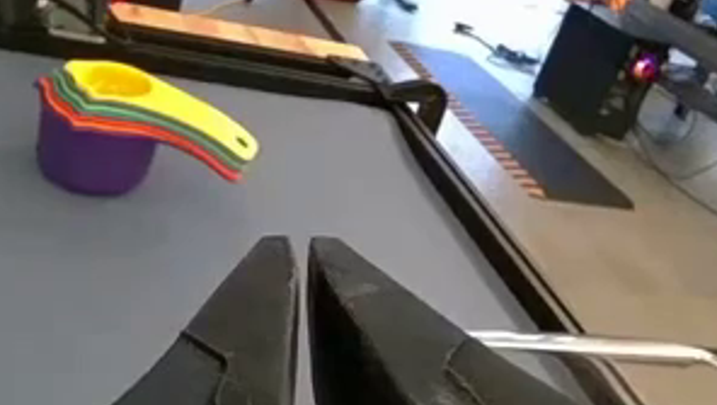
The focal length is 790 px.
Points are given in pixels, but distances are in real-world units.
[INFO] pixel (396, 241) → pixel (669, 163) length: 3.307 metres.
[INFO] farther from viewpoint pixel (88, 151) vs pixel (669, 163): Pixel (669, 163).
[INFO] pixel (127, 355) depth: 0.392 metres.
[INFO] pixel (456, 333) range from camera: 0.081 metres.
